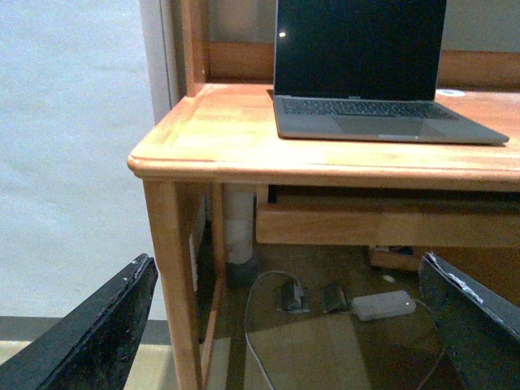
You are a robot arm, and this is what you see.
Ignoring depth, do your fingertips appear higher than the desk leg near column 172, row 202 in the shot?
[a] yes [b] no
[b]
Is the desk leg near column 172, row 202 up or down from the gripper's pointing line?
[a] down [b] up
[a]
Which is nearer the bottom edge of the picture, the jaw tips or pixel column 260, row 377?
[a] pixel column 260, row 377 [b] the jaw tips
[a]
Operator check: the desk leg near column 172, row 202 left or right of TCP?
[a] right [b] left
[b]
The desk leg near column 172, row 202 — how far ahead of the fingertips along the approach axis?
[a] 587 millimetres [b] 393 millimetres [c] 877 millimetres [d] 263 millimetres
[d]
